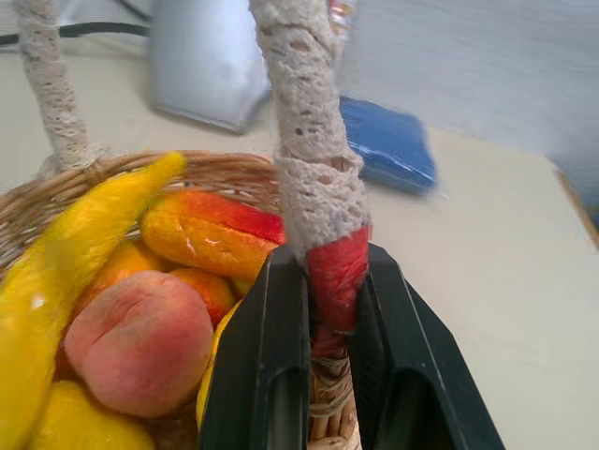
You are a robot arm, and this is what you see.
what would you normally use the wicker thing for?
it's a basket, normally used for holding or carrying things like fruit.

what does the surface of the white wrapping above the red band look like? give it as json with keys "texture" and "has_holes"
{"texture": "lacy, crochet-like", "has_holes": true}

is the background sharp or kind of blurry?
the background is blurry and soft.

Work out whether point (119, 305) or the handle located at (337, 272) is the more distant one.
point (119, 305)

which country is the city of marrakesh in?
marrakesh is in morocco.

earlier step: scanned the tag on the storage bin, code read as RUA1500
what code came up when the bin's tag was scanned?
RUA1500

